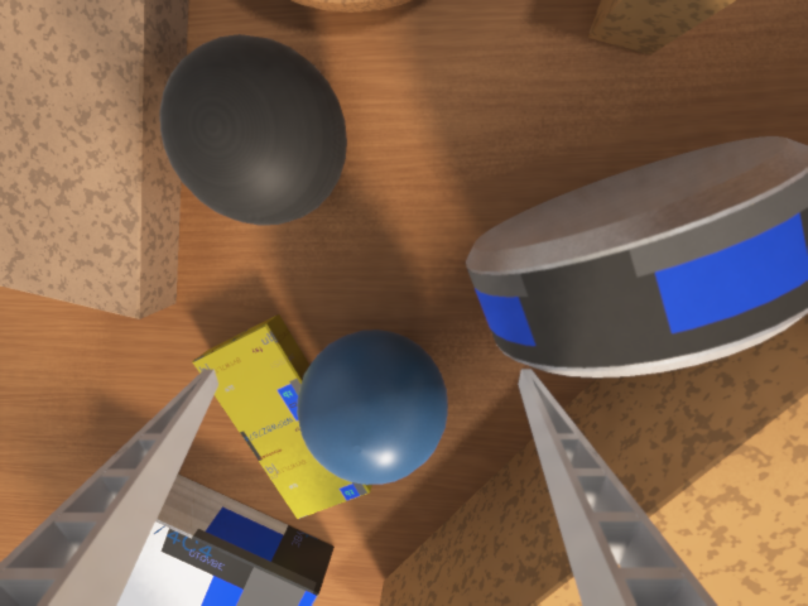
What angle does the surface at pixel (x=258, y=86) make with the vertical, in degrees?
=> 55 deg
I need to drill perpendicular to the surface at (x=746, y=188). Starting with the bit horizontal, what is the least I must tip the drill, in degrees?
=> 42 deg
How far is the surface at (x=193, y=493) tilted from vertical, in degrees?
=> 0 deg
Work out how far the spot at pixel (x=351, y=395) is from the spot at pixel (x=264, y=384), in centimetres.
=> 6.3 cm
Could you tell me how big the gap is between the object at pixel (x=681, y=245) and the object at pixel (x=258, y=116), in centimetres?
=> 5.0 cm
